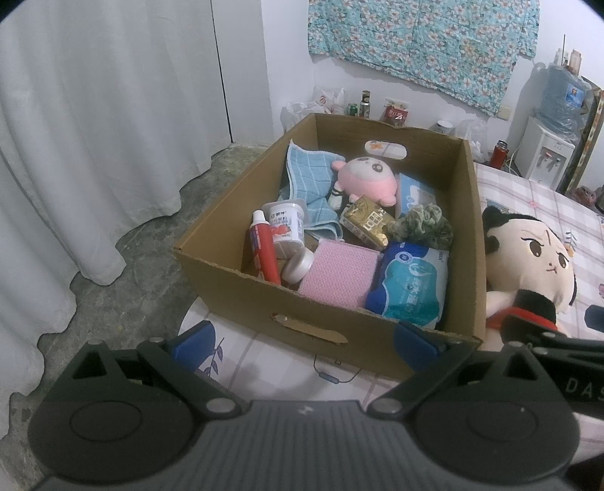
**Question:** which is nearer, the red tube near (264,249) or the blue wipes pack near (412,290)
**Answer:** The blue wipes pack, by the look of it.

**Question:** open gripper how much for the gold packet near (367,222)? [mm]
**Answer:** Best guess: 66 millimeters.

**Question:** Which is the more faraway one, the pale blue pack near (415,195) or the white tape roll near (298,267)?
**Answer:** The pale blue pack is the more distant one.

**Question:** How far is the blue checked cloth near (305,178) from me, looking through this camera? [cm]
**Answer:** Roughly 41.8 centimeters.

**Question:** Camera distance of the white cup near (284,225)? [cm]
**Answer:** About 35.9 centimeters from the camera.

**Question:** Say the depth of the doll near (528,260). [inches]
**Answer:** Its depth is about 9.4 inches.

